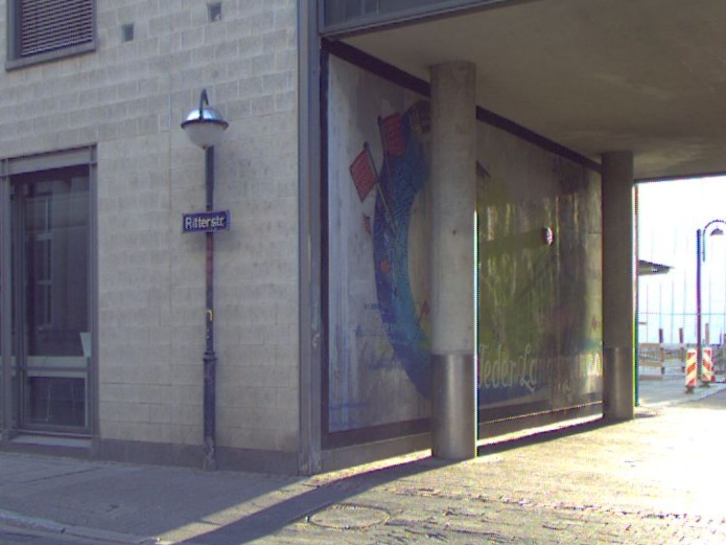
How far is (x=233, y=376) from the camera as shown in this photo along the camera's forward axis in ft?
34.3

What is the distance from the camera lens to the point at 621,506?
27.2ft

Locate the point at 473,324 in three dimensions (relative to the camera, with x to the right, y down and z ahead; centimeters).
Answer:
(139, 65, 1355)

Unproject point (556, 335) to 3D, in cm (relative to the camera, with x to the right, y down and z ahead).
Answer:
(291, 94, 1633)

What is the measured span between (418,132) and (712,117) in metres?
5.41

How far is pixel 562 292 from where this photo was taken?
1661cm

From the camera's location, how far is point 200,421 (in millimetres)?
10643

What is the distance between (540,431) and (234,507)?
665cm

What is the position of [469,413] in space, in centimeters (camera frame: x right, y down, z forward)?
(115, 150, 1151)

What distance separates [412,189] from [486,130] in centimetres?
247

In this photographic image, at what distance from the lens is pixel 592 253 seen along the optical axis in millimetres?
18104

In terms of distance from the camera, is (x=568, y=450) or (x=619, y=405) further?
(x=619, y=405)

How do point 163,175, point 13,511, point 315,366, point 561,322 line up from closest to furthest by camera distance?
1. point 13,511
2. point 315,366
3. point 163,175
4. point 561,322

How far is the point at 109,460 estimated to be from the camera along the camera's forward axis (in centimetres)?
1088

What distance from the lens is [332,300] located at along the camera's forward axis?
10.5 meters

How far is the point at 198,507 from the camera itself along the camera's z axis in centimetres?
854

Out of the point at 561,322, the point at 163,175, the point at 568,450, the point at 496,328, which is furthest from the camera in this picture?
the point at 561,322

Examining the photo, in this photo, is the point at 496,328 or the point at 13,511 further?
the point at 496,328

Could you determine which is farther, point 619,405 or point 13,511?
point 619,405

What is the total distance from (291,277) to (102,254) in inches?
97.8

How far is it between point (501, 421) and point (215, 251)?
5449mm

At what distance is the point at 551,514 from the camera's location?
8047 mm

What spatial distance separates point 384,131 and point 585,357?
7.57m
